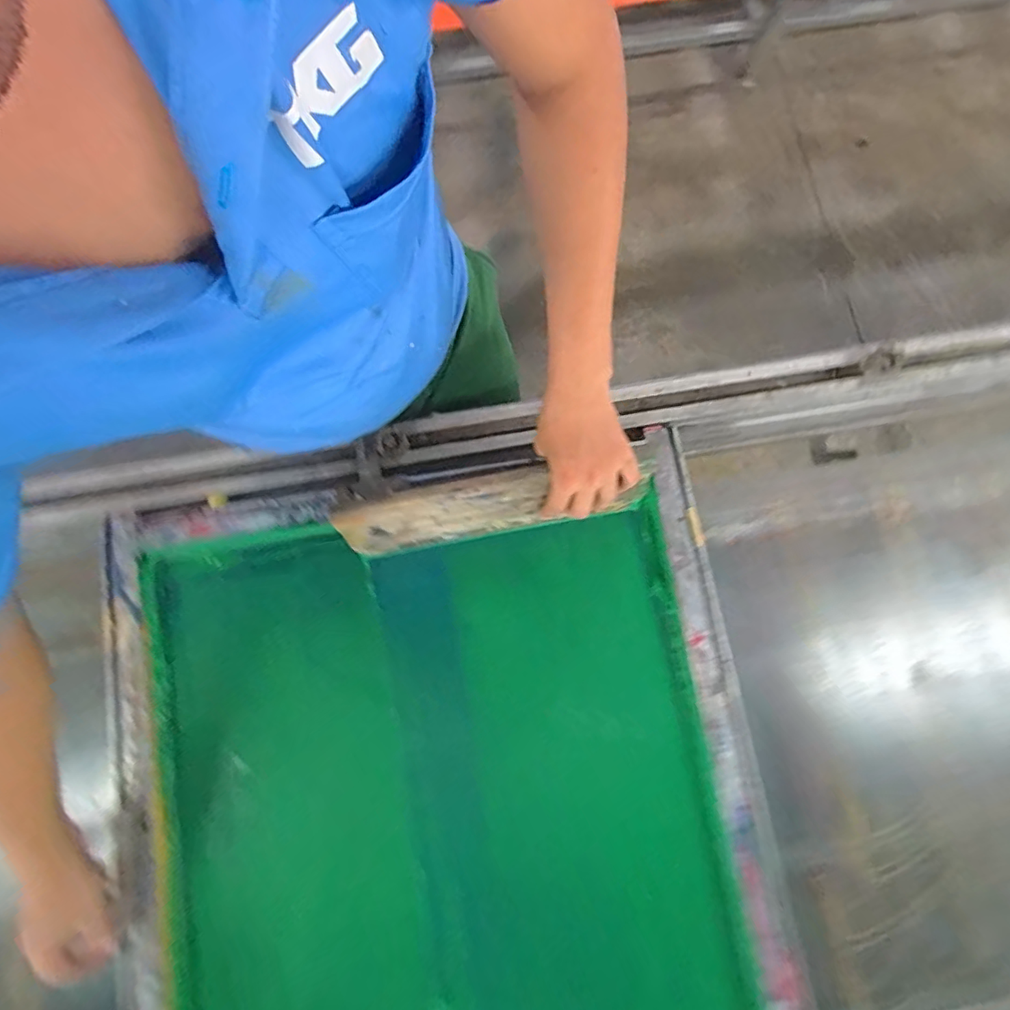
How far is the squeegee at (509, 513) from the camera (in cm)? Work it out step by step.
Edge pixels: (336, 531), (652, 472)
Physical size ~ 34.1 cm
Size in pixels = sqrt((652 - 336)**2 + (531 - 472)**2) = 321 px
Focal length ~ 530 px
Depth = focal length * physical size / size in pixels = 530 * 34.1 / 321 = 56.3 cm
